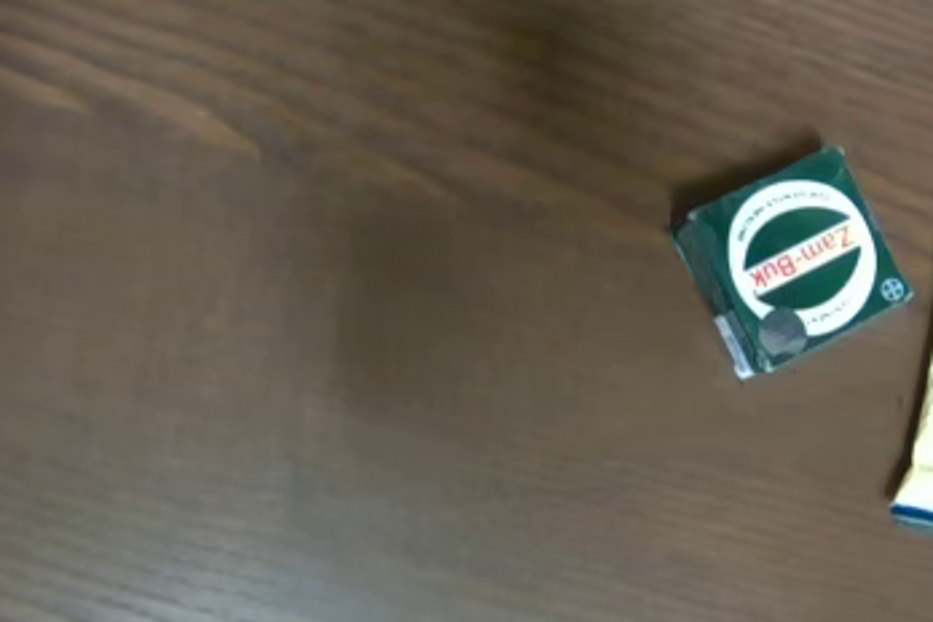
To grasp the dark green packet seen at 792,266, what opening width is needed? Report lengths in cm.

6.4

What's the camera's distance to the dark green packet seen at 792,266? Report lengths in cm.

30.2

